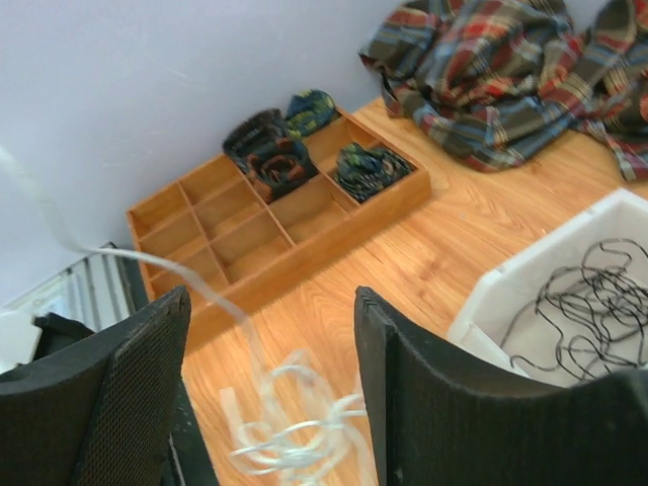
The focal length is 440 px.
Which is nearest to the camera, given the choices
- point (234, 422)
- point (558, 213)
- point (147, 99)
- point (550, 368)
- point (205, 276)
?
point (550, 368)

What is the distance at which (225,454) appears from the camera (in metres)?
0.40

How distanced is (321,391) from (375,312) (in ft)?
1.04

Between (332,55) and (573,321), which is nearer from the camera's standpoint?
(573,321)

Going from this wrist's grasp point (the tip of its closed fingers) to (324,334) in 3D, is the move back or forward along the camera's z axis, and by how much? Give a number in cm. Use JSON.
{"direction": "forward", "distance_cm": 30.2}

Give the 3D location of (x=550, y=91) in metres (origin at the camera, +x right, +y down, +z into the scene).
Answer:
(0.265, -0.178, 0.530)

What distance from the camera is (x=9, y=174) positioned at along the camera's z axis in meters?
0.54

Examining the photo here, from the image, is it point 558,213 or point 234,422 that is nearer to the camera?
point 234,422

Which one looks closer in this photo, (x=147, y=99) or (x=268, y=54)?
(x=147, y=99)

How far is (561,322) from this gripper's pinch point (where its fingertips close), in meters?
0.33

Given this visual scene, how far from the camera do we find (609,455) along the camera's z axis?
0.04m

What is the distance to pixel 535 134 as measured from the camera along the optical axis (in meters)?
0.51

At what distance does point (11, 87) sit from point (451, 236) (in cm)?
54.6

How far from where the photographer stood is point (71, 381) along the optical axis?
68 mm

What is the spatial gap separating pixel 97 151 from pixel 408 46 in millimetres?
455

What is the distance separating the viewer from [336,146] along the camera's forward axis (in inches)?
24.36

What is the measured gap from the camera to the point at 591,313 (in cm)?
38.2

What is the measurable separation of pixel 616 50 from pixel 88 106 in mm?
658

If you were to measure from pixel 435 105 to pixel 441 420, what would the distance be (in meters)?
0.59

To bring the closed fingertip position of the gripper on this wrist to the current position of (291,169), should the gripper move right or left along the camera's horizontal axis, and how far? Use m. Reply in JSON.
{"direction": "left", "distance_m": 0.028}

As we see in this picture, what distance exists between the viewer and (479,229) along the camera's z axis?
483mm

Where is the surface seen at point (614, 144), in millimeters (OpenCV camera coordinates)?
(301, -103, 474)

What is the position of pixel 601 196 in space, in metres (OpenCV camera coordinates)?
(0.285, -0.048, 0.467)

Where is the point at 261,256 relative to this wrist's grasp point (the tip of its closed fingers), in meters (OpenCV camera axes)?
(-0.061, -0.002, 0.395)

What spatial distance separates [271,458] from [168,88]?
483mm

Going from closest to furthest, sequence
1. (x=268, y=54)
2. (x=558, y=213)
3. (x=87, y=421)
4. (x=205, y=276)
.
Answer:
(x=87, y=421), (x=558, y=213), (x=205, y=276), (x=268, y=54)

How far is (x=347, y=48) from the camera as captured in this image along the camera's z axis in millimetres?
688
